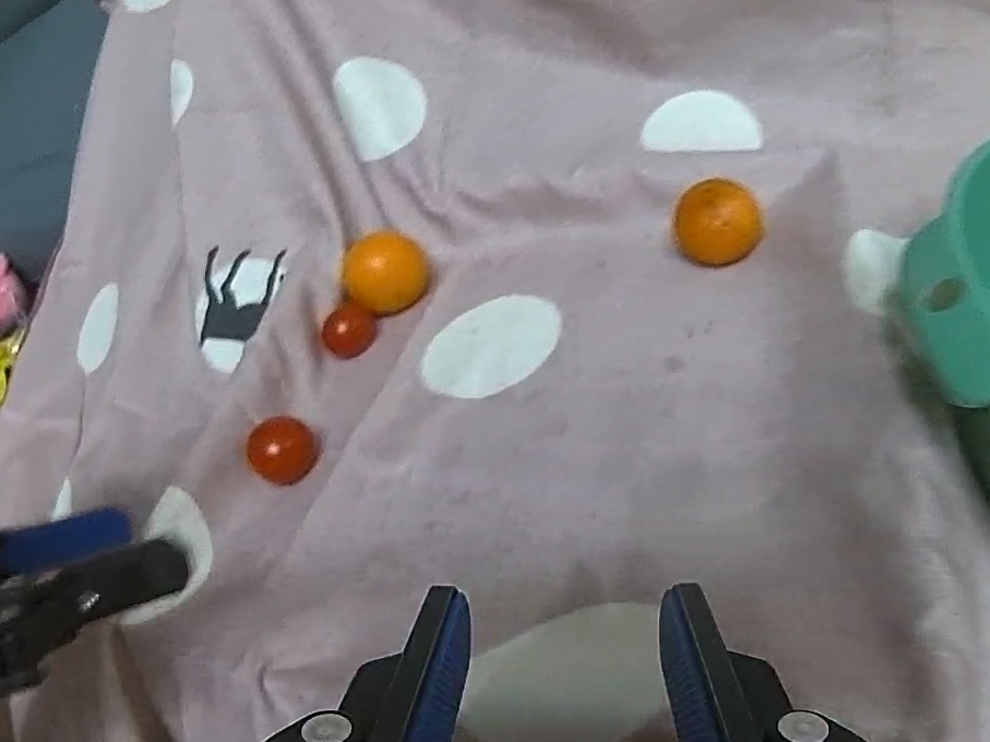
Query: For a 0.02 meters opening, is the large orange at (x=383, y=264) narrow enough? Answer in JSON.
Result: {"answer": false}
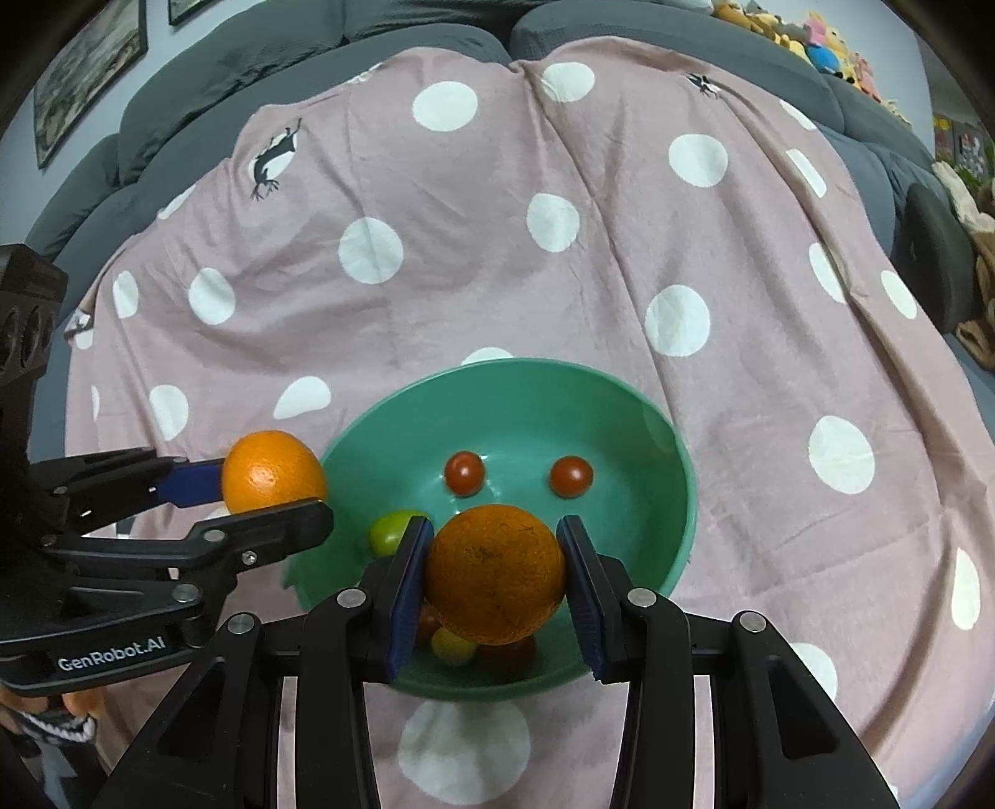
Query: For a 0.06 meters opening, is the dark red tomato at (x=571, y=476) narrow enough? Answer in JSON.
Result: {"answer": true}
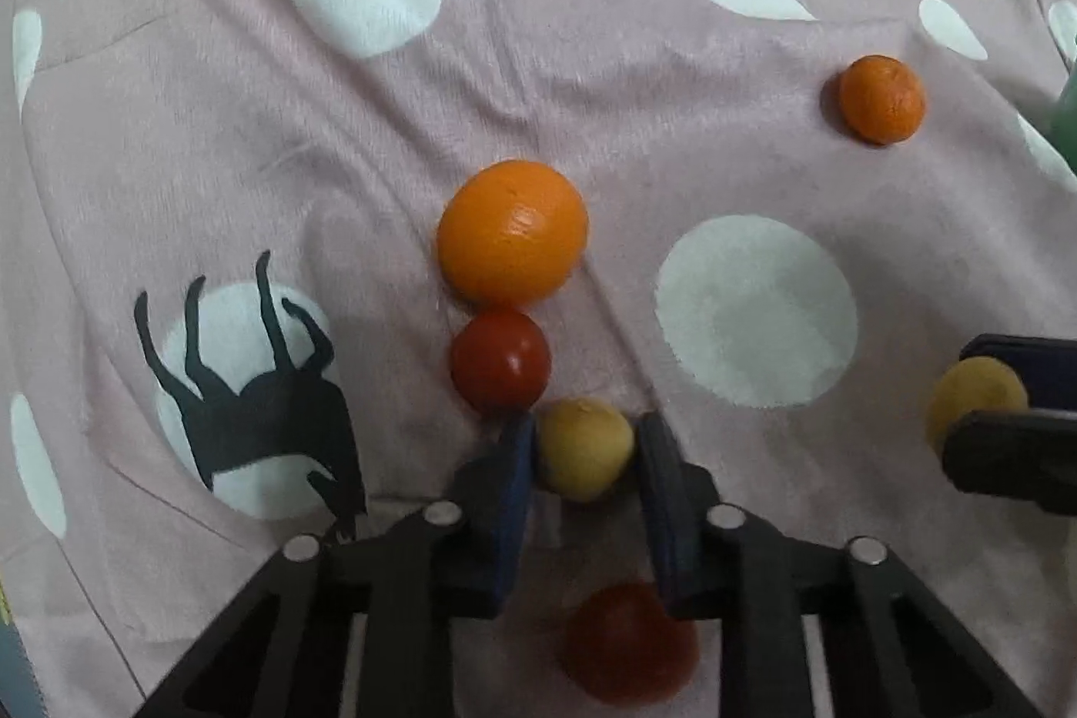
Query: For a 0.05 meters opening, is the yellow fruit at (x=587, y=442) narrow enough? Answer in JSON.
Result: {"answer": true}
